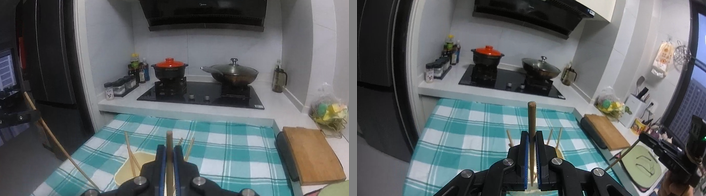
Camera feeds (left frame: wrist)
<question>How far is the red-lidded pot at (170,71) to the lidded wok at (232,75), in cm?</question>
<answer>38.6</answer>
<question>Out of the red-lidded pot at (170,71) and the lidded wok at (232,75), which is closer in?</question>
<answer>lidded wok</answer>
